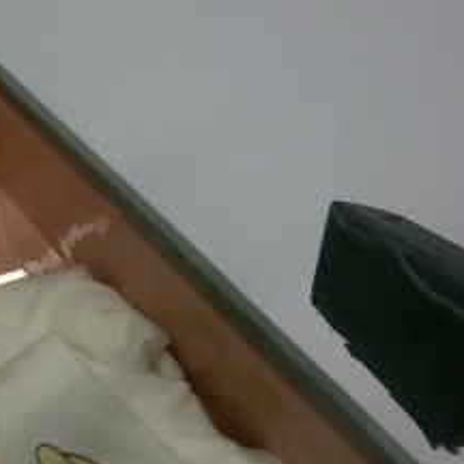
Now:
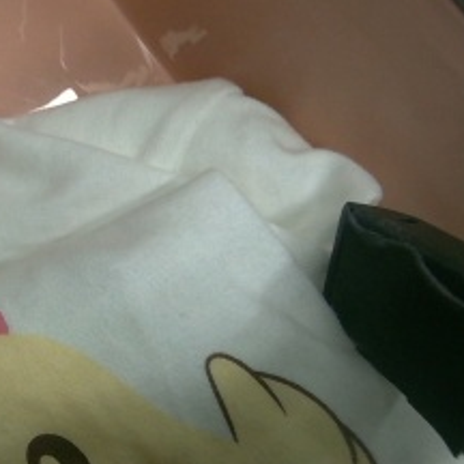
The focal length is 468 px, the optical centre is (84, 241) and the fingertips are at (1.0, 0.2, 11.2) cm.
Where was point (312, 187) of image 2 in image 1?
[122, 336]
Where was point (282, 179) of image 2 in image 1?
[103, 332]
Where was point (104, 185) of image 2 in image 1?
out of view
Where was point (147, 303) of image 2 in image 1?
[5, 417]
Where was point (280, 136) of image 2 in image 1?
[102, 304]
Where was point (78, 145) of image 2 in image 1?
out of view
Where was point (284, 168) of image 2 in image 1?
[102, 325]
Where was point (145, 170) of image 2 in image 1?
[20, 335]
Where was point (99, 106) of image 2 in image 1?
[2, 292]
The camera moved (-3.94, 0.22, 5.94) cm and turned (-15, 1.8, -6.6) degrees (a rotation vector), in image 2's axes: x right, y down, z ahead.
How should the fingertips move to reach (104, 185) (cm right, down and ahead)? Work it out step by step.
Same point in image 1: out of view, so can't triangulate
Depth ≈ 10.8 cm
Right of the camera = (x − centre x) × depth / focal length = (104 − 84) × 10.8 / 468 = 0.5 cm
Down from the camera = (y − centre y) × depth / focal length = (185 − 241) × 10.8 / 468 = -1.3 cm
Offset = (right, down, depth) − fingertips = (0.5, -1.3, 10.8) − (1.0, 0.2, 11.2) = (-0.5, -1.5, -0.4) cm
If I closed now, would that point be between the fingertips? maybe
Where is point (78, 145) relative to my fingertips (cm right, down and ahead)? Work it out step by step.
Same point in image 1: out of view, so can't triangulate
Depth ≈ 11.6 cm
Right of the camera = (x − centre x) × depth / focal length = (78 − 84) × 11.6 / 468 = -0.1 cm
Down from the camera = (y − centre y) × depth / focal length = (145 − 241) × 11.6 / 468 = -2.4 cm
Offset = (right, down, depth) − fingertips = (-0.1, -2.4, 11.6) − (1.0, 0.2, 11.2) = (-1.1, -2.6, 0.4) cm
If I closed now, would that point be between the fingertips? no
